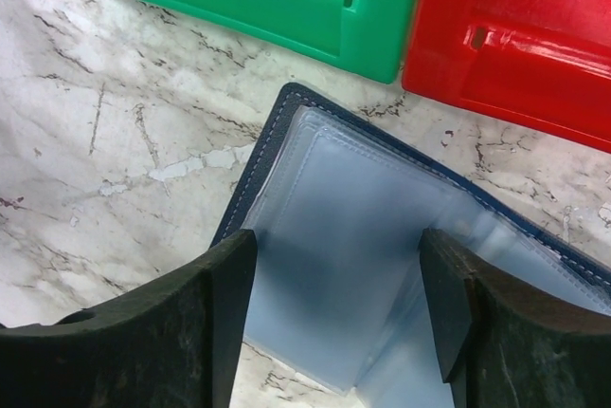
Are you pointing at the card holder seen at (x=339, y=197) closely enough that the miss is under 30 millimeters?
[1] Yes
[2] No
[1]
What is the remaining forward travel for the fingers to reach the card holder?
8 millimeters
